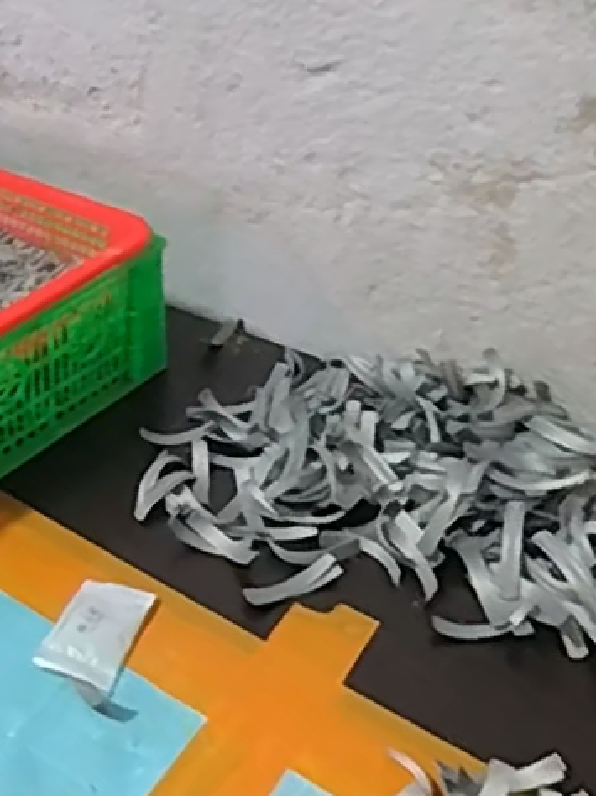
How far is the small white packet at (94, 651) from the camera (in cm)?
47.8
